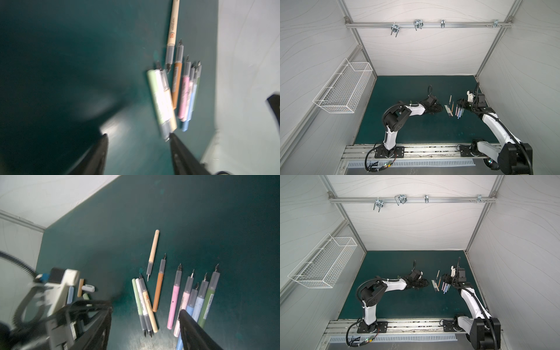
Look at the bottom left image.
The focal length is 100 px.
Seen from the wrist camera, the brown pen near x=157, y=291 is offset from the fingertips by 31 mm right.
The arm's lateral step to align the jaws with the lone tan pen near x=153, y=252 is 23 mm right.
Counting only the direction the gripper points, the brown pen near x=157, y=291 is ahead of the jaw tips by 104 mm.
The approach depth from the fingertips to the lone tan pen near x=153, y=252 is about 165 mm.
